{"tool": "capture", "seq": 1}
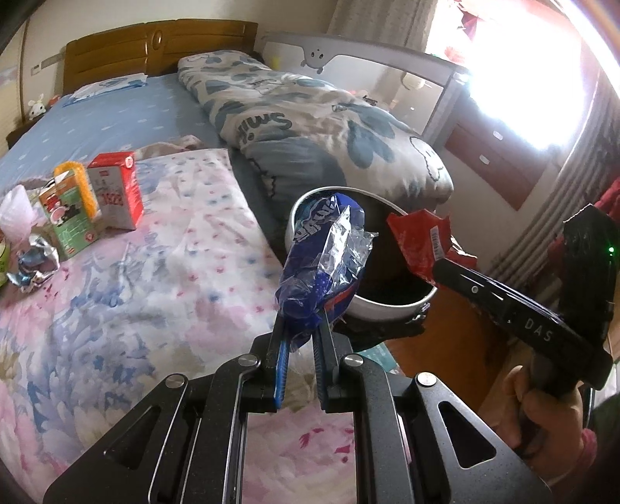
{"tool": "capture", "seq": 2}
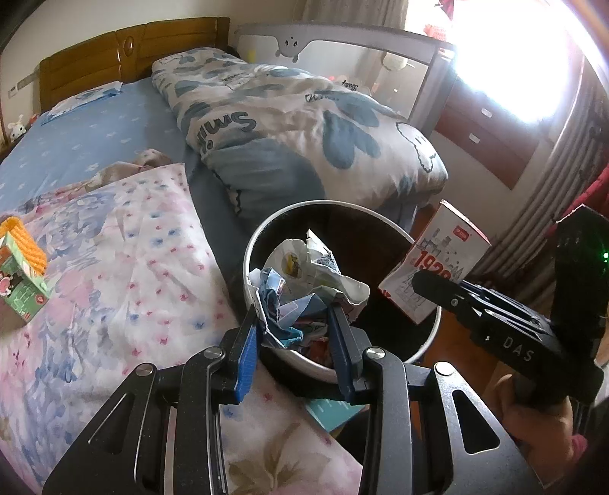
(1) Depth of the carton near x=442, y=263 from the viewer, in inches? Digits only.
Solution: 5.4
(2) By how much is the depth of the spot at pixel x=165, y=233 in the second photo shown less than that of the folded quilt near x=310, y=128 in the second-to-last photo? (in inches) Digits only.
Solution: 8.0
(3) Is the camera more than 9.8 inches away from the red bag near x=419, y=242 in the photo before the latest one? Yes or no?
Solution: no
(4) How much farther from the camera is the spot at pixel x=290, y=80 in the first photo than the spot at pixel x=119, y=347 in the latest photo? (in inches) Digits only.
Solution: 28.9
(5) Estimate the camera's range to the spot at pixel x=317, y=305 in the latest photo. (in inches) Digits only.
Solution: 4.4
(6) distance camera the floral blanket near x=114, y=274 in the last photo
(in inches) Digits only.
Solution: 7.1
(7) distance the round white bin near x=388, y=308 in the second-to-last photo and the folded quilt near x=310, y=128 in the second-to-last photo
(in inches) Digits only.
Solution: 14.9
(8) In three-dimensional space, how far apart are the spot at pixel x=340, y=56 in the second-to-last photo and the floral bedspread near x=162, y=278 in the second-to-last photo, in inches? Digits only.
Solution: 51.6
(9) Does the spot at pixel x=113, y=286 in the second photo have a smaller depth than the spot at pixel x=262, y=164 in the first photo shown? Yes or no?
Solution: yes
